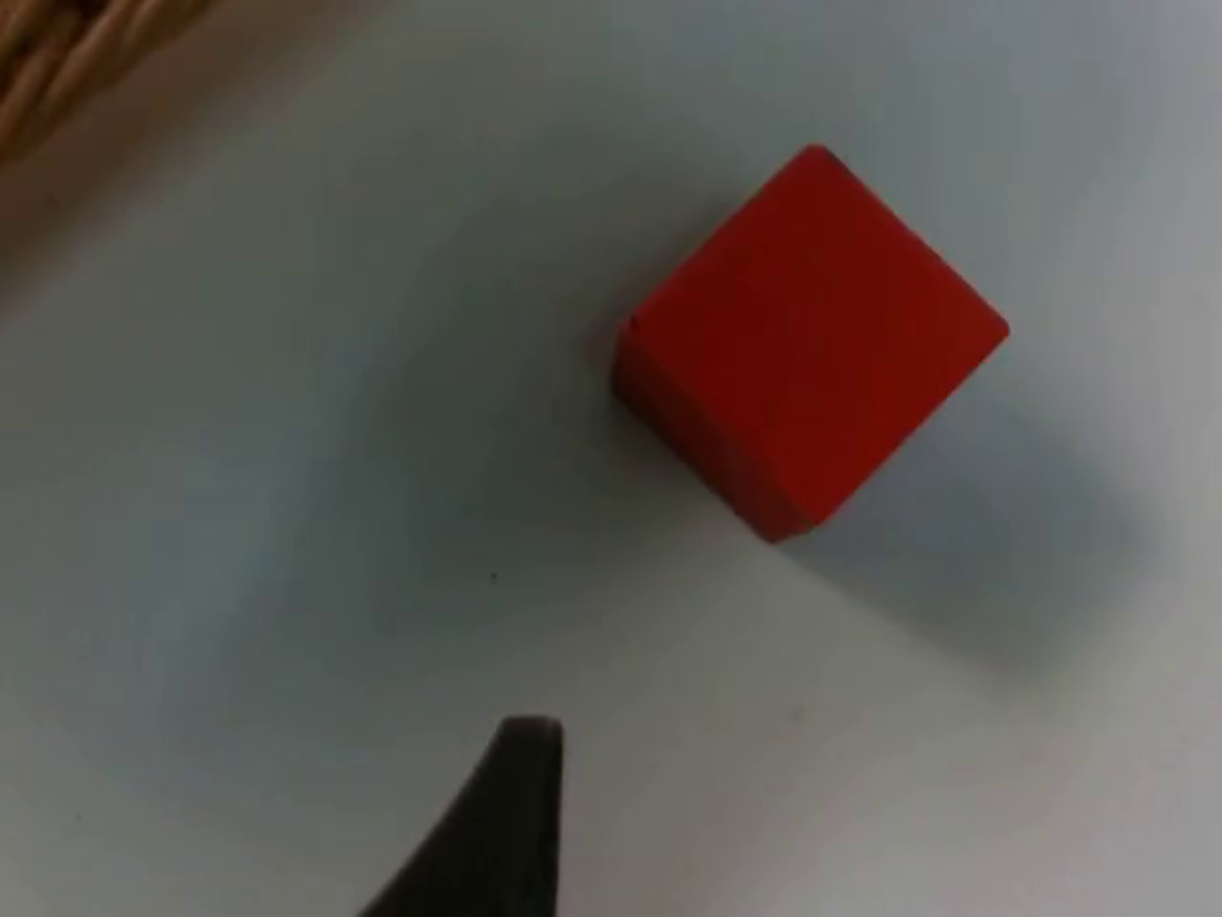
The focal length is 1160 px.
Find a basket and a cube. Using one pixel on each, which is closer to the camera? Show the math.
Basket: pixel (77, 50), depth ≈ 22.8 cm
Cube: pixel (814, 344), depth ≈ 19.5 cm
Compare the depths: 19.5 < 22.8
Closer to the camera: cube
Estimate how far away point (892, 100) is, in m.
0.259
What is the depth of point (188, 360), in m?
0.240
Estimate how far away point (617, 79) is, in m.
0.255
